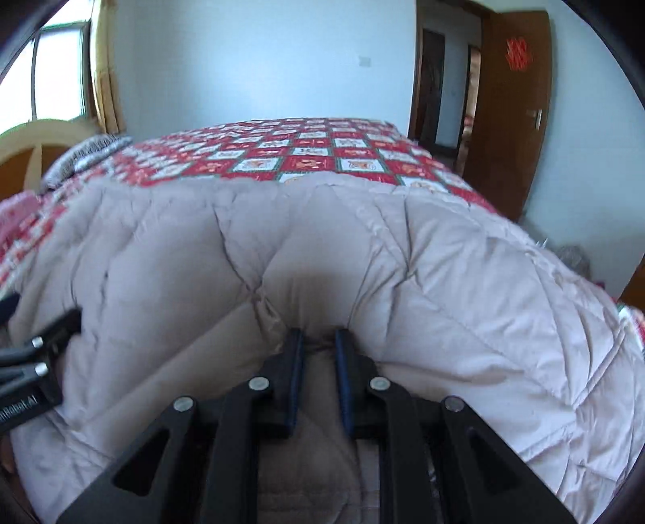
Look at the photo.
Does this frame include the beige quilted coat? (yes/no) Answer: Yes.
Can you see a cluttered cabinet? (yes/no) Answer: No.
